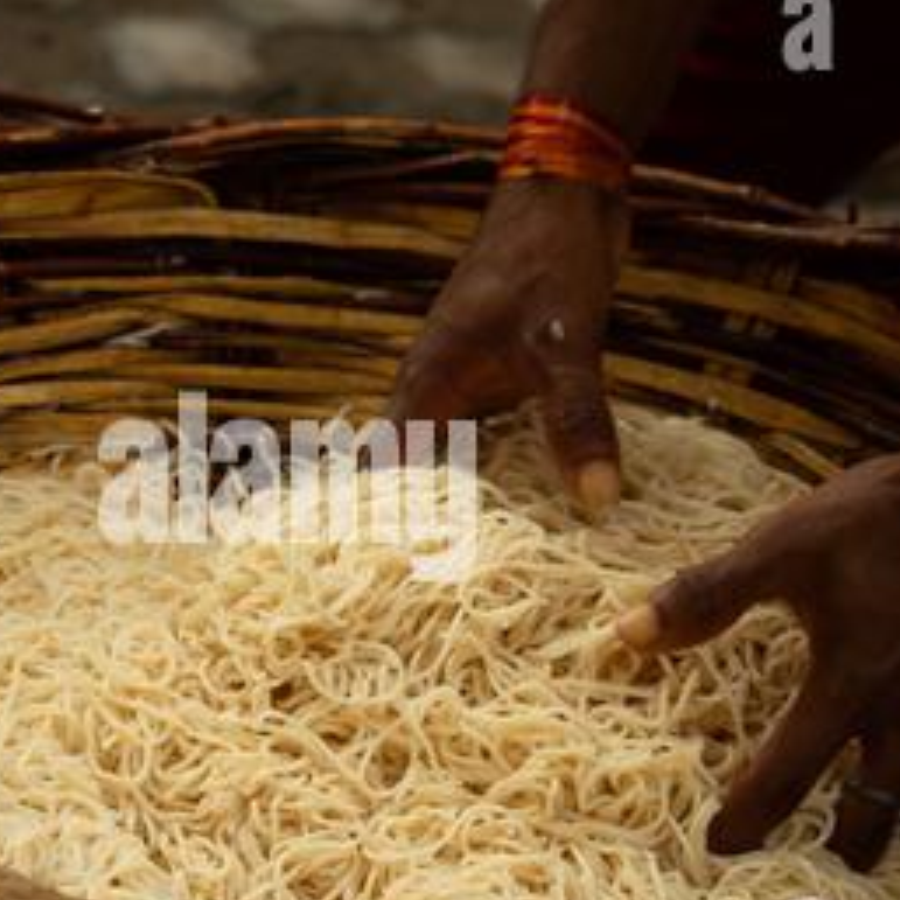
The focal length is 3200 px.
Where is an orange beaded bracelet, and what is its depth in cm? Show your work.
Location: (562, 145)
Edges: (509, 127), (628, 166)
Size in the image = √((628 - 509)² + (166 - 127)²) = 125 px
Actual size ≈ 6.0 cm
Distance from the camera = focal length · actual size / size in the image = 3200 · 6.0 / 125 = 153.6 cm
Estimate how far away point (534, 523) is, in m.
1.49
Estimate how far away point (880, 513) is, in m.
1.32
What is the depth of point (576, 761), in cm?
139.2
